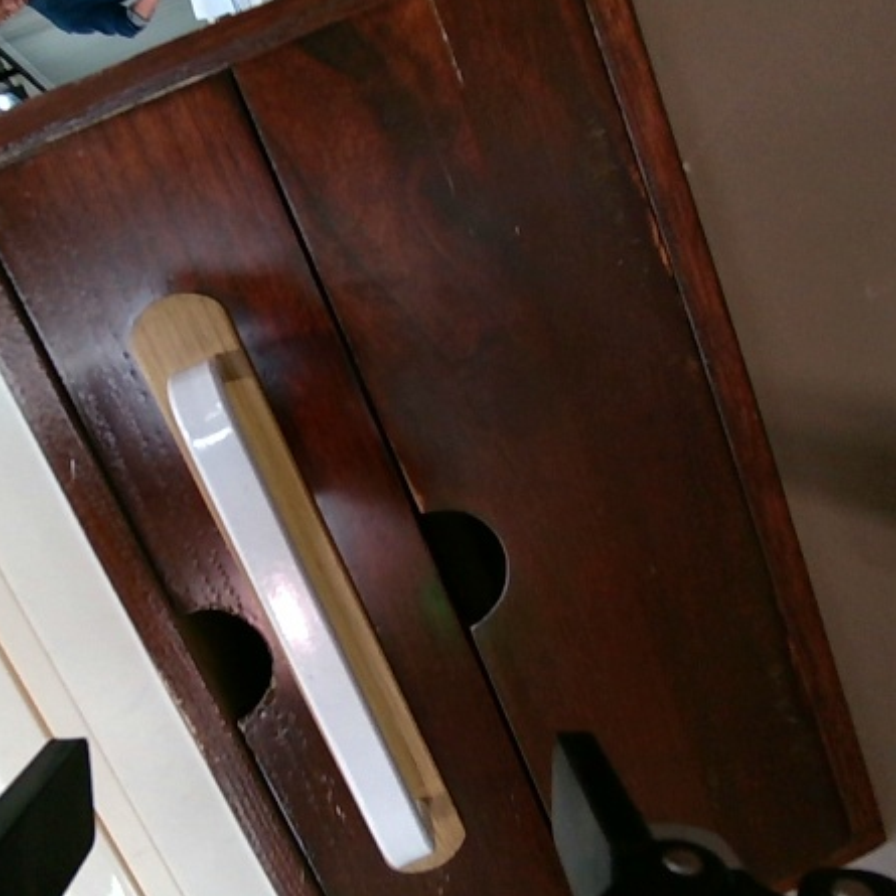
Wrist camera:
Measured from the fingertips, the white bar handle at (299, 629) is 2 inches away.
